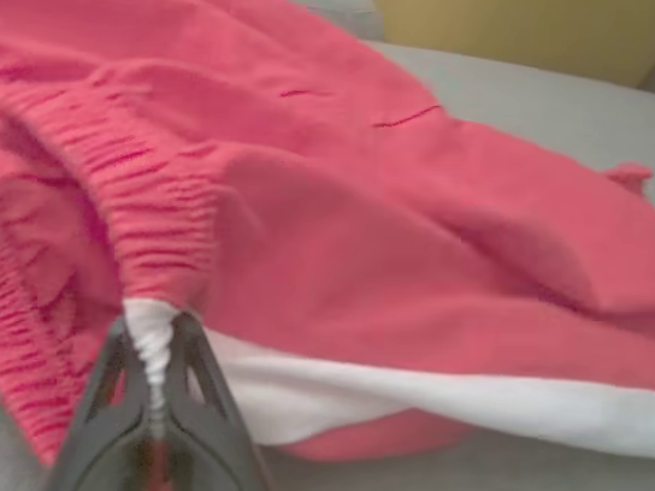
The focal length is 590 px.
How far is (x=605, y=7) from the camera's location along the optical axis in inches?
26.69

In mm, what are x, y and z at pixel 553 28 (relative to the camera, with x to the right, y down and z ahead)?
(212, -212, 667)

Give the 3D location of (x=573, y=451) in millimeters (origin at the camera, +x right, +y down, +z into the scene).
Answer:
(64, 56, 177)

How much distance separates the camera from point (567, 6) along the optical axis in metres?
0.66

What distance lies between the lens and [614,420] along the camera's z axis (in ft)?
0.56

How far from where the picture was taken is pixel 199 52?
0.20 metres

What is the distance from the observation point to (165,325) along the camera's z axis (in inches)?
3.59

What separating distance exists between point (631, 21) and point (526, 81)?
1.146 feet

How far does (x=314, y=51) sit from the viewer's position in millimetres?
264

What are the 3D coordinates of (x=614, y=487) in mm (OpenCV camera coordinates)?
(73, 64, 175)

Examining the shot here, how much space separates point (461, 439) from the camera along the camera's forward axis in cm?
16.1

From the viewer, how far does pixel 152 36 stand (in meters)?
0.19

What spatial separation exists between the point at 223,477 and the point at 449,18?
666 millimetres

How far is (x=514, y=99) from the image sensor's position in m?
0.40
